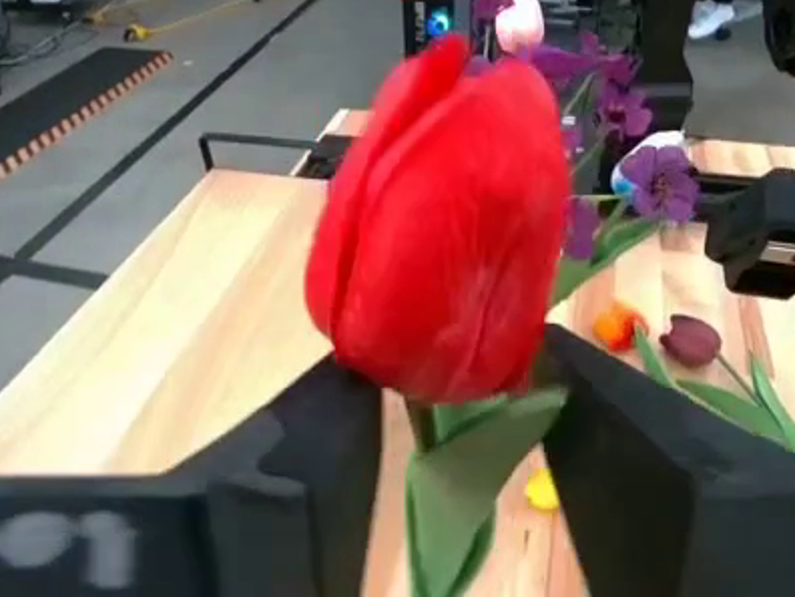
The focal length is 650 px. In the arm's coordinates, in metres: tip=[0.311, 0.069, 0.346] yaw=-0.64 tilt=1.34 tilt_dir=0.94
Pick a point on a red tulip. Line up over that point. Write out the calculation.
Red tulip: at (440, 236)
Spot straight below the gripper: (463, 354)
Offset right in the image ≈ -0.005 m
Offset up in the image ≈ -0.014 m, after correcting for the viewing angle (in raw pixels, the point is above the landing spot)
Image right, in the arm's axes = (cos(yaw), sin(yaw)) = (cos(-0.64), sin(-0.64)) = (0.802, -0.597)
Image up, in the arm's axes = (-sin(yaw), cos(yaw)) = (0.597, 0.802)
Move = offset right * image right + offset up * image up = -0.005 * (0.802, -0.597) + (-0.014) * (0.597, 0.802) = (-0.012, -0.008) m
Target = tip + move = (0.311, 0.069) + (-0.012, -0.008) = (0.299, 0.061) m
Distance to move = sqrt((-0.012)^2 + (-0.008)^2) = 0.014 m
Lined up before the move (within 0.02 m)? 0.014 < 0.02, so yes
